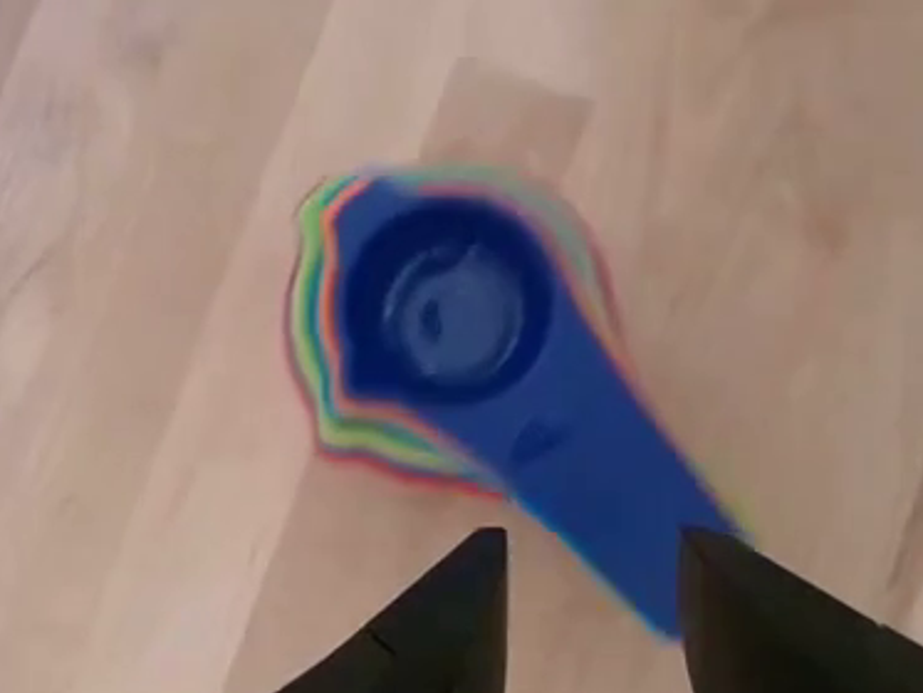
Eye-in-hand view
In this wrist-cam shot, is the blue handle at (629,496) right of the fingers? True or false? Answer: True
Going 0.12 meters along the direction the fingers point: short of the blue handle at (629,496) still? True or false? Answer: False
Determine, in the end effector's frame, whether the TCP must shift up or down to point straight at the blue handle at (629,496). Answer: Down
